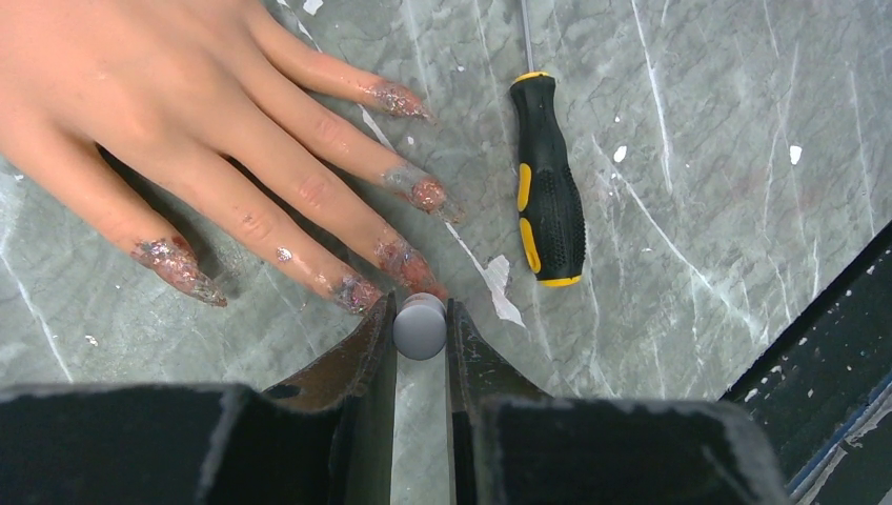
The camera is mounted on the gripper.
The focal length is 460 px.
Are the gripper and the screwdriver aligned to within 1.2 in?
nope
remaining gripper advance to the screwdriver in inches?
1.7 in
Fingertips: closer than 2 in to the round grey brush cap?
yep
